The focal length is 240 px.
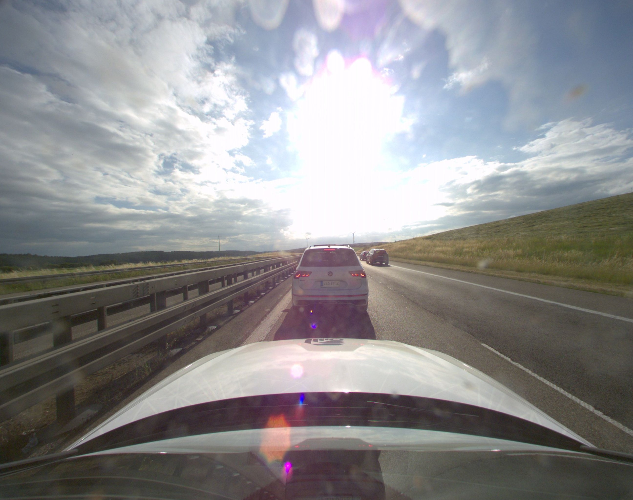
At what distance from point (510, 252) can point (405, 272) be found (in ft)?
49.1

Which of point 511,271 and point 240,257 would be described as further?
point 240,257

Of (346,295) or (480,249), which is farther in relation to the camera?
(480,249)

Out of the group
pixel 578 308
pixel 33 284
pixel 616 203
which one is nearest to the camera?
pixel 578 308

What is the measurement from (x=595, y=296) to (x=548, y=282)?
10.4 ft

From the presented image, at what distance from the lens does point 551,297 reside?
733 centimetres

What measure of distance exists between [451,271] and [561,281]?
599 cm

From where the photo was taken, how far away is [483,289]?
342 inches

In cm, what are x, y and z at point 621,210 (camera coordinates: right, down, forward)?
(4689, -586, 3692)

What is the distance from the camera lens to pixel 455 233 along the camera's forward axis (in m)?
72.5

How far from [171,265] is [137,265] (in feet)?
14.0

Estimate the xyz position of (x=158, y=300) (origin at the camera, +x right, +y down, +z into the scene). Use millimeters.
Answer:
(-2556, 803, 3720)

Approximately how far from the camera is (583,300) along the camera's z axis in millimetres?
6778

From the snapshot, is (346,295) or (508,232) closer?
(346,295)

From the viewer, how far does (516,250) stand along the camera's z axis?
25336 mm

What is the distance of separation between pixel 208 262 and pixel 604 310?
34876 millimetres

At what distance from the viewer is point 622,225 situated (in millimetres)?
26604

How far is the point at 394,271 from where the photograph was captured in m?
16.6

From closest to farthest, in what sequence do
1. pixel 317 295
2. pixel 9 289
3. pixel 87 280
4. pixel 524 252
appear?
1. pixel 317 295
2. pixel 9 289
3. pixel 87 280
4. pixel 524 252

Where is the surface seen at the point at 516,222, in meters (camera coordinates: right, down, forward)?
(48.98, -6.47, 59.25)

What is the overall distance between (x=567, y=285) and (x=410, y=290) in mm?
6607

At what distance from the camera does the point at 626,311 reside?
5595 mm

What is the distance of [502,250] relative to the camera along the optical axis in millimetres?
24055
